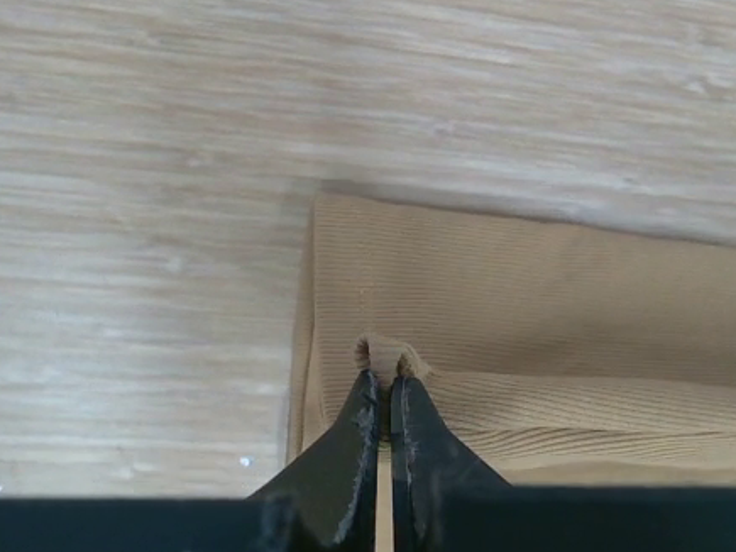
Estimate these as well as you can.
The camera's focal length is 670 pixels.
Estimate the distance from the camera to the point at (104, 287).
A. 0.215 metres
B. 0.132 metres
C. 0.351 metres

A

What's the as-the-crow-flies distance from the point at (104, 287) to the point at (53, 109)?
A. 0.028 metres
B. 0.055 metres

B

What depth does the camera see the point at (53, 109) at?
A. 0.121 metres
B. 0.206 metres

B

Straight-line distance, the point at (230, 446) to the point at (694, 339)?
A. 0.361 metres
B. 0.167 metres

B

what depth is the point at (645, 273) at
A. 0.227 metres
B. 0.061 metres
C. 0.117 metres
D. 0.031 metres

A

